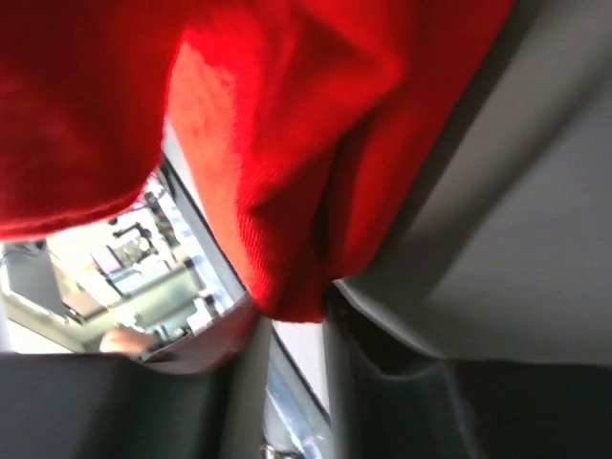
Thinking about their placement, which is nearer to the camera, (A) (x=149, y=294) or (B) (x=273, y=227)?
(B) (x=273, y=227)

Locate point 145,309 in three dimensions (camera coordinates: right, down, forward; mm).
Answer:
(-1735, 830, 4040)

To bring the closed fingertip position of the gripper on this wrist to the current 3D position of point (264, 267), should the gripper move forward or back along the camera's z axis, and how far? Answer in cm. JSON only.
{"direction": "back", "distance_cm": 4.7}

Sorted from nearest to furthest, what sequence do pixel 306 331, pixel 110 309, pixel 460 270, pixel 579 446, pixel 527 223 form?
pixel 579 446 → pixel 527 223 → pixel 460 270 → pixel 306 331 → pixel 110 309

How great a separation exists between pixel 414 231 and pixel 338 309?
3.2cm

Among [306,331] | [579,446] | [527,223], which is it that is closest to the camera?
[579,446]

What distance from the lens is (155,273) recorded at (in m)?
4.10

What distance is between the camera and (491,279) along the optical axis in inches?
2.94

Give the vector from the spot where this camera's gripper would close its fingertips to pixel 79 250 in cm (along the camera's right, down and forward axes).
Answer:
(-212.7, 14.3, 335.1)

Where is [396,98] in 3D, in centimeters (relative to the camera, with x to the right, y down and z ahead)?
(1.8, -2.6, 7.3)

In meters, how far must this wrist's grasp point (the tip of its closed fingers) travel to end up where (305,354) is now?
0.17

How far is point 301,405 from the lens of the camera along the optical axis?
428 mm

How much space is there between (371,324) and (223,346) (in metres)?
0.04

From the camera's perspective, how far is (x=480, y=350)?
8.9cm

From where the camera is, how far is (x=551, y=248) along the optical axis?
0.195ft

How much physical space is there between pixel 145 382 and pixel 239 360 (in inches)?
1.43

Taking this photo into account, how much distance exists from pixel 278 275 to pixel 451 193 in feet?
0.17

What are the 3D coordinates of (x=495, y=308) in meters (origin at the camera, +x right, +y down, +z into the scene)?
(0.039, 0.016, 0.077)

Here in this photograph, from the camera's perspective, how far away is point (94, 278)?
145.82 inches

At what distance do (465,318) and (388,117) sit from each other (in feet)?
0.17

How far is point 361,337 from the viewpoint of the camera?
86 millimetres

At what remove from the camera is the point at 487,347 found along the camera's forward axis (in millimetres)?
86

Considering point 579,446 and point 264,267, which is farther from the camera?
point 264,267

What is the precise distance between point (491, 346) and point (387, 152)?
0.05 metres

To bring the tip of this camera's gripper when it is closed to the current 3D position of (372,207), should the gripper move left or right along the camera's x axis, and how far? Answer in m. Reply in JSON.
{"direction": "right", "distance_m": 0.020}

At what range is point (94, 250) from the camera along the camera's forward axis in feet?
11.51

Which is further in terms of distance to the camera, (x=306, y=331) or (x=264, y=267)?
(x=306, y=331)
